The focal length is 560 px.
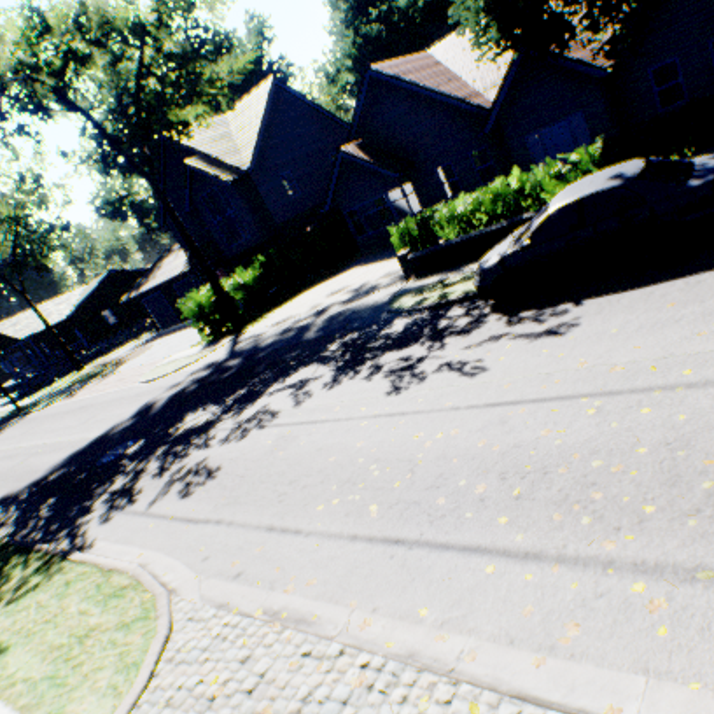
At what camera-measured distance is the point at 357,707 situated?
4128mm

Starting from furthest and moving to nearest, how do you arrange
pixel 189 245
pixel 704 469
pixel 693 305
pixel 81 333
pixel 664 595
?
pixel 81 333, pixel 189 245, pixel 693 305, pixel 704 469, pixel 664 595

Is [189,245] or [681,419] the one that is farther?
[189,245]

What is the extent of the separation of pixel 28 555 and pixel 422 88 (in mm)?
22905

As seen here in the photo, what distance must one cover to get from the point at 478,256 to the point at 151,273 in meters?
39.0

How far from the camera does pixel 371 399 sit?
1019 cm

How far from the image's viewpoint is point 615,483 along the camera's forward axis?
4976 millimetres

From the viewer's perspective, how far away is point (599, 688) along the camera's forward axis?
3320mm

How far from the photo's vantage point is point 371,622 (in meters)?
4.88

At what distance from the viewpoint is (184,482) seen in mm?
11052

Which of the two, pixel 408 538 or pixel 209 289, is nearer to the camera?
pixel 408 538

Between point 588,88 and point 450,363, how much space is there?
1615 centimetres

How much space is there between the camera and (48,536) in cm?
1208

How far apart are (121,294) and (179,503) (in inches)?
2211

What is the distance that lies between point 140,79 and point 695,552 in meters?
28.4

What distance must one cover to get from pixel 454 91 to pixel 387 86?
3.40 metres

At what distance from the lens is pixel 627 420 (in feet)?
19.0

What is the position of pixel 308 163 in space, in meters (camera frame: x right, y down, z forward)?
(-2.93, -12.55, 38.19)

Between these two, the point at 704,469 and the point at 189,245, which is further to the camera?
the point at 189,245

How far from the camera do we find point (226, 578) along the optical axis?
6.90 meters

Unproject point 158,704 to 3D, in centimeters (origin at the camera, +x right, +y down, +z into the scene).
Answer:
(-186, 330, 531)

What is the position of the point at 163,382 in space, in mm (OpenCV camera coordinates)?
(-7663, 1120, 23510)

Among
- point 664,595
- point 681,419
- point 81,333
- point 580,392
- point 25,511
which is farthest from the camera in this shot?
point 81,333
